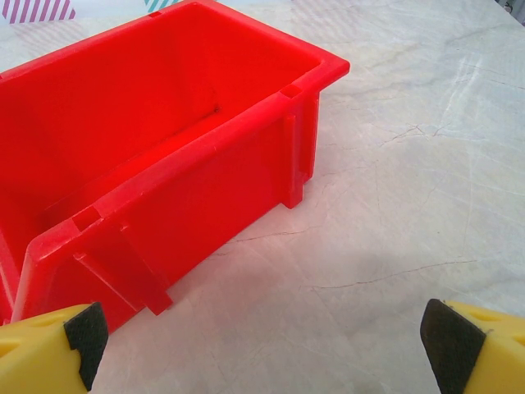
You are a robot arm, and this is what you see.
**Side offset from my fingertips to the red container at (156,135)?**
left by 7.5 cm

**how far is the red container in front of gripper along the direction its pointing**
approx. 15.5 cm

